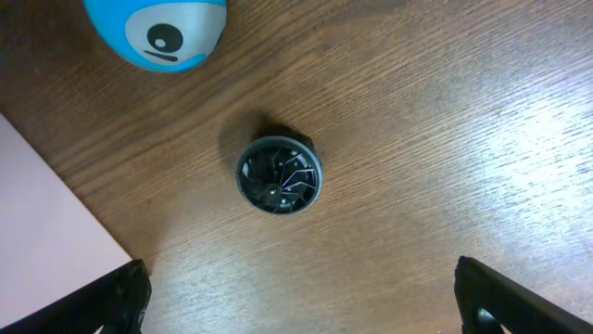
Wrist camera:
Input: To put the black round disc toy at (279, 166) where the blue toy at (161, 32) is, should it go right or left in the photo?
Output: left
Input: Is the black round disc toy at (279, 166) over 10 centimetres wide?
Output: nope
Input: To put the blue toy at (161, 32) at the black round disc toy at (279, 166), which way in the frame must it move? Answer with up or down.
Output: down
